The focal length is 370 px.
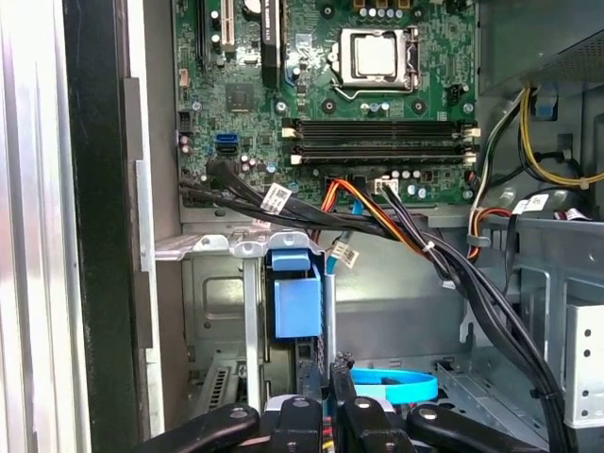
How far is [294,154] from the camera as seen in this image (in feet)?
0.942

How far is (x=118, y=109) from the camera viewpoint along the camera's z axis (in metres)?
0.139

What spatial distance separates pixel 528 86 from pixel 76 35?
316 mm

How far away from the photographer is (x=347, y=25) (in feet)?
0.981

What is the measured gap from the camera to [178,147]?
0.289 metres

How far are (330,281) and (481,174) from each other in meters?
0.213

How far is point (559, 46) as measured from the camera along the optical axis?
23.3 centimetres

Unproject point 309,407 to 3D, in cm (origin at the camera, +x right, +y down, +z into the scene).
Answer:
(0.2, 5.4, 11.3)

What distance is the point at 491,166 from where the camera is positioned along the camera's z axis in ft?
1.041

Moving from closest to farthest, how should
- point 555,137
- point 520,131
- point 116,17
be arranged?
point 116,17, point 520,131, point 555,137

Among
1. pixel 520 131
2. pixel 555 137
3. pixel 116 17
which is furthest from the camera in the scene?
pixel 555 137

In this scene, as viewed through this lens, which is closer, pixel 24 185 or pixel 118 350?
pixel 118 350

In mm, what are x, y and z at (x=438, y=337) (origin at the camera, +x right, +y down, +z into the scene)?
(126, 99, 344)

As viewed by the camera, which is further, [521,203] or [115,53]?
[521,203]

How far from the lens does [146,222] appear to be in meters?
0.149

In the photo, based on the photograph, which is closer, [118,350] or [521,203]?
[118,350]

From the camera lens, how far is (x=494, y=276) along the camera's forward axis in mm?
275

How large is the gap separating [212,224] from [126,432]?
7.27 inches

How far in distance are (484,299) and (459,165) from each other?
131 millimetres

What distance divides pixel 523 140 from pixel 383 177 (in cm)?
11.9

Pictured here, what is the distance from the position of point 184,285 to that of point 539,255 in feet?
0.879

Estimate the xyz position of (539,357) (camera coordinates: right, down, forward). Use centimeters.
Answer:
(13.9, 7.4, 21.6)

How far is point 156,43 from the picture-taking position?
9.48 inches
